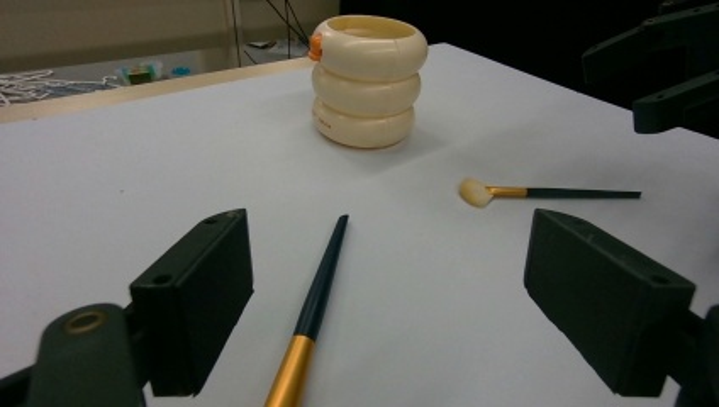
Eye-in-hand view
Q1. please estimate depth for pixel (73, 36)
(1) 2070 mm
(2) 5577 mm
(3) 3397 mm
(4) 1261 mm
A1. (4)

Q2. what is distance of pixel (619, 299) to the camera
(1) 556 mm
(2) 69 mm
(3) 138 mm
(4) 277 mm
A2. (2)

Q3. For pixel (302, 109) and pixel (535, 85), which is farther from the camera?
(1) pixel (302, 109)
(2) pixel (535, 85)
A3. (2)

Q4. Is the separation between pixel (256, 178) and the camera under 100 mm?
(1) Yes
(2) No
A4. (2)

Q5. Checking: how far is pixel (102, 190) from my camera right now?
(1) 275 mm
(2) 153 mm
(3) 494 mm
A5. (1)

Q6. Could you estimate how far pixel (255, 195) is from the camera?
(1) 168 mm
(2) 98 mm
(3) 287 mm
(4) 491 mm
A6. (3)

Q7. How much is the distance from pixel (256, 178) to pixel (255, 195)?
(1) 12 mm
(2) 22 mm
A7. (2)

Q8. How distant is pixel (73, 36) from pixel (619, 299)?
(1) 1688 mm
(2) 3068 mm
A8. (1)

